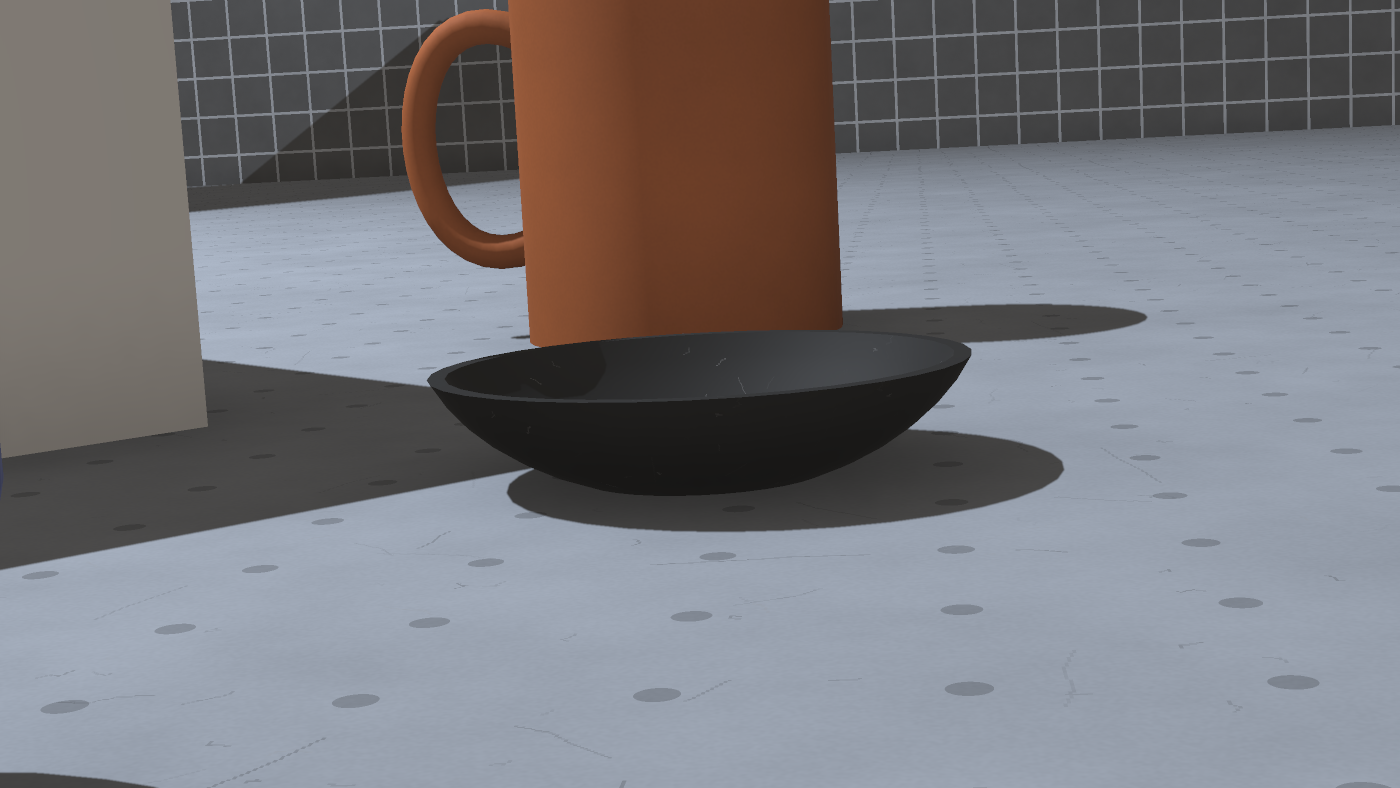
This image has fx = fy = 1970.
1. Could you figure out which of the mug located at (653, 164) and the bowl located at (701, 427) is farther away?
mug
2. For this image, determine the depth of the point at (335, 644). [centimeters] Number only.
24
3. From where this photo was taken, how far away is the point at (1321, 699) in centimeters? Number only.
20
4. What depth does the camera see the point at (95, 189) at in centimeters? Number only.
41
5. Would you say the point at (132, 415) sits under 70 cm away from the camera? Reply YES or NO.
YES
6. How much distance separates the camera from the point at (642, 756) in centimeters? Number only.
19
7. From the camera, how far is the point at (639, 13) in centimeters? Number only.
51
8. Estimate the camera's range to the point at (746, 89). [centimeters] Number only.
52
